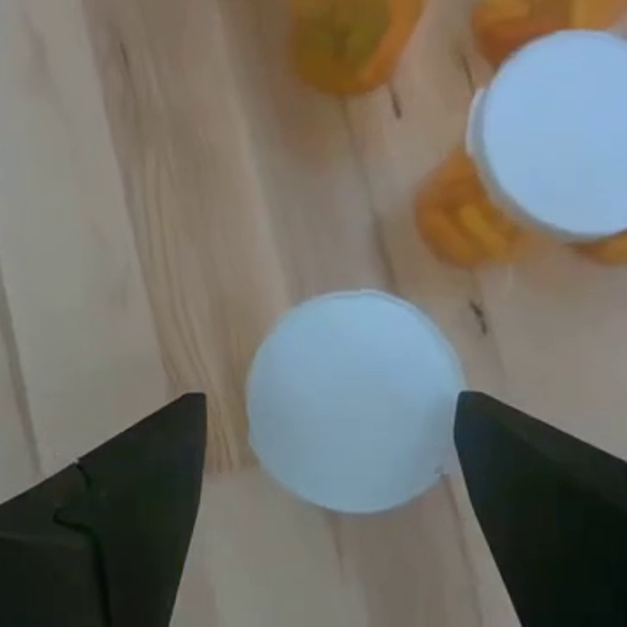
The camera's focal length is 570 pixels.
Would a coin placed midway between the round white cap at x=577, y=136 and the bottle at x=352, y=33 be on the left of the bottle at x=352, y=33 in the photo?
=> no
If you had to nudge the round white cap at x=577, y=136 into the gripper's reach, which direction, left or right, in the camera frame would you nudge it?
=> left
